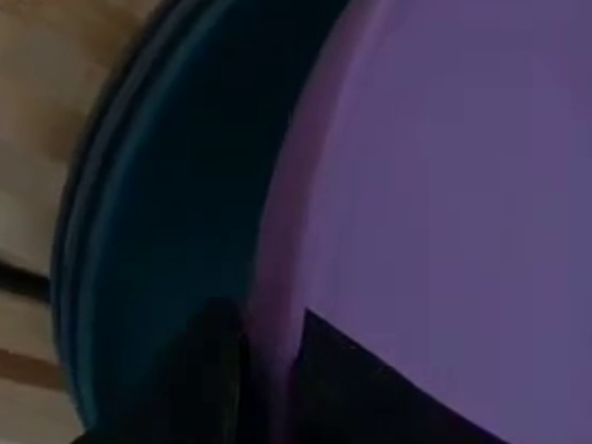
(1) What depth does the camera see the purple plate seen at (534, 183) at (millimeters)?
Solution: The camera is 177 millimeters from the purple plate seen at (534, 183).
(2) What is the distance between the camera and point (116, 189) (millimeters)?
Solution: It's about 133 millimeters away.
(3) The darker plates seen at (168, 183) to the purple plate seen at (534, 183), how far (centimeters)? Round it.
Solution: Around 9 centimeters, point to point.
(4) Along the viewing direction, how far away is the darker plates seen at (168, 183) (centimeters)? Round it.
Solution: Around 14 centimeters.
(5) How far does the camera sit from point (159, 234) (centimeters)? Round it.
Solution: 14 centimeters.
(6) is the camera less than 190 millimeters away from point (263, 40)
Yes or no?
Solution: yes
